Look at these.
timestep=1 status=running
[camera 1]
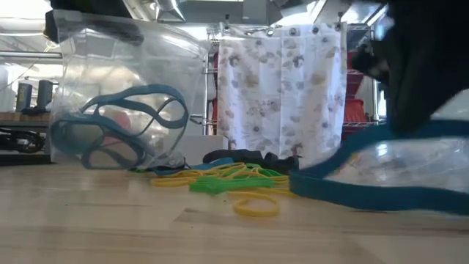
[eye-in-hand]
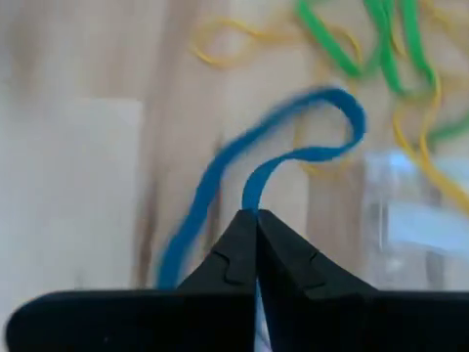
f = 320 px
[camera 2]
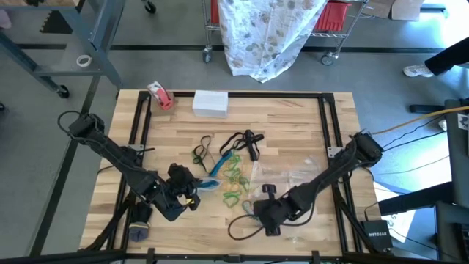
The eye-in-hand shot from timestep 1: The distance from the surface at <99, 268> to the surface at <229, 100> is eleven centimetres.
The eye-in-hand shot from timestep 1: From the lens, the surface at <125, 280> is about sixteen centimetres away.
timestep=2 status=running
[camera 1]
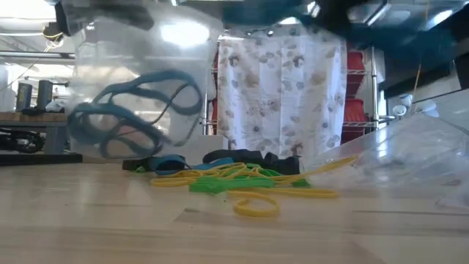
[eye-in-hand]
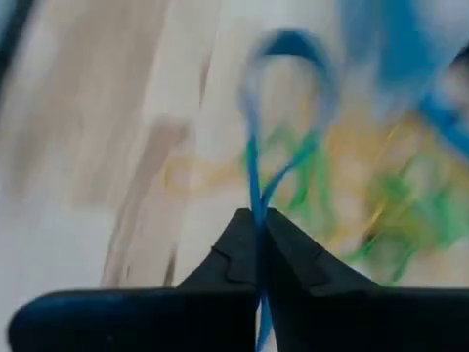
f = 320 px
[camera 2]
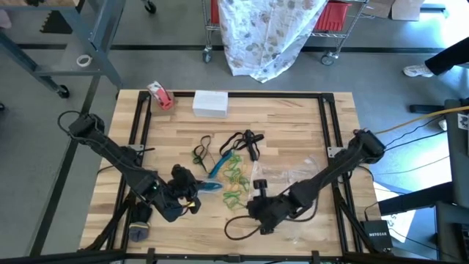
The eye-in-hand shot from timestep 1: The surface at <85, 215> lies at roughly sixteen centimetres from the camera.
